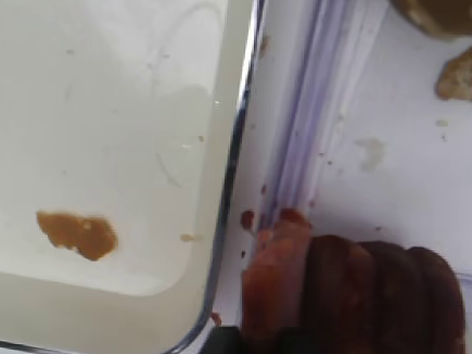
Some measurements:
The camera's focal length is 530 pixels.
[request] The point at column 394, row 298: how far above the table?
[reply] Approximately 4.5 cm
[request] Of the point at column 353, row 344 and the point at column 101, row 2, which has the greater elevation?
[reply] The point at column 353, row 344
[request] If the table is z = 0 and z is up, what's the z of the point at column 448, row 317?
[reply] Approximately 4.5 cm
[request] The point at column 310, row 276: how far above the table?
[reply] Approximately 4.1 cm
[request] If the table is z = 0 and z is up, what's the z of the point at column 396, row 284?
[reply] Approximately 4.2 cm
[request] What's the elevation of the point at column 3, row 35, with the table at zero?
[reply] Approximately 0.0 cm
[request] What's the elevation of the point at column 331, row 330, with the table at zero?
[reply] Approximately 5.3 cm
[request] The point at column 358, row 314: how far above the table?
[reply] Approximately 5.0 cm
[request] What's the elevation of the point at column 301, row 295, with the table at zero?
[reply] Approximately 4.7 cm
